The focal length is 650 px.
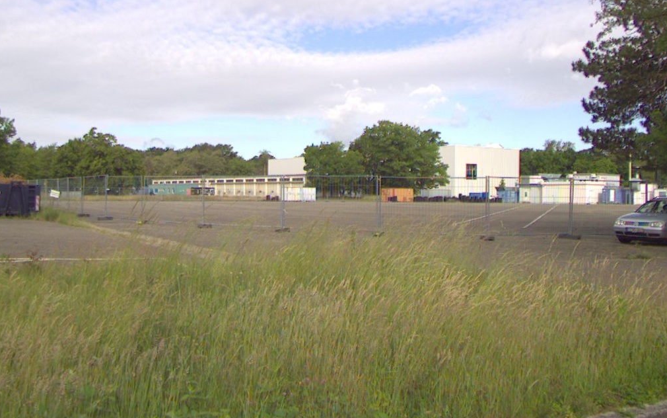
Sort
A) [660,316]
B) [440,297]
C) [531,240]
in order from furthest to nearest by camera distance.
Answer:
[531,240] → [660,316] → [440,297]

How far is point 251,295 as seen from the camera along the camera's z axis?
18.4 feet

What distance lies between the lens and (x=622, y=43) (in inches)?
969

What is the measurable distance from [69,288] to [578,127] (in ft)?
77.8

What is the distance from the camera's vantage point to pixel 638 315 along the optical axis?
20.3 feet

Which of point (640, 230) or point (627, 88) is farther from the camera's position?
point (627, 88)

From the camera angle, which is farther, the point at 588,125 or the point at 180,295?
the point at 588,125

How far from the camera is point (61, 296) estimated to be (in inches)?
233

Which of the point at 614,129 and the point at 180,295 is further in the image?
the point at 614,129

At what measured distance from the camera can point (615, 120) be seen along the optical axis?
83.5ft

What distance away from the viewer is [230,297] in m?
6.37

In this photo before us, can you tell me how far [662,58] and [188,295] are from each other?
24.7 meters

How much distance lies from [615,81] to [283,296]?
22507mm

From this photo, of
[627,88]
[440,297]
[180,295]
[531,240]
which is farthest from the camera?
[627,88]

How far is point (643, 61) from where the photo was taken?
26031 mm

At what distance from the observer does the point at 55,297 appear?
6.43 m

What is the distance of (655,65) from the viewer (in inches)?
1039

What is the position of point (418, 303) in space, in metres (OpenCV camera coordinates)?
(0.65, 0.73, 5.46)

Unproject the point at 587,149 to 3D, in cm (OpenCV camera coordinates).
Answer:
(965, -226, 2708)

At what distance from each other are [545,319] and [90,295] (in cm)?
443

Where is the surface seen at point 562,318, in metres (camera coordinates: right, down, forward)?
(1.81, 0.85, 5.65)

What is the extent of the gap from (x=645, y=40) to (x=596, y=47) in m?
4.53

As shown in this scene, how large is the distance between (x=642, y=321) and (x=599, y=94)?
823 inches
